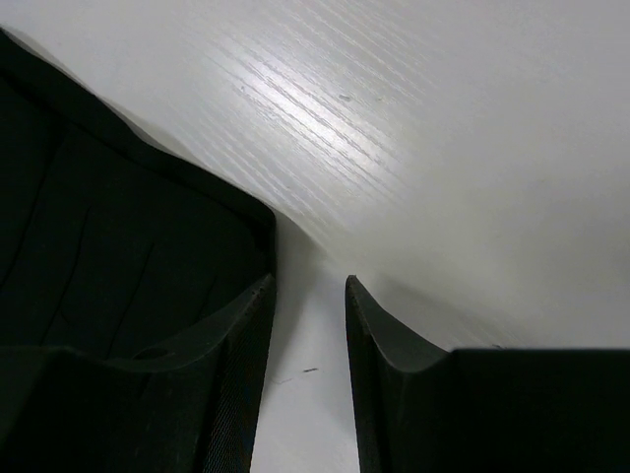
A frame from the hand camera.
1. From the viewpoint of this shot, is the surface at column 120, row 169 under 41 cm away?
Yes.
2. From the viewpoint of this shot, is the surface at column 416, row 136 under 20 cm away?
Yes.
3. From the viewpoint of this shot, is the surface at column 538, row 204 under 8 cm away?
No.
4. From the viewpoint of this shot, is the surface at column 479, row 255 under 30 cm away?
Yes.
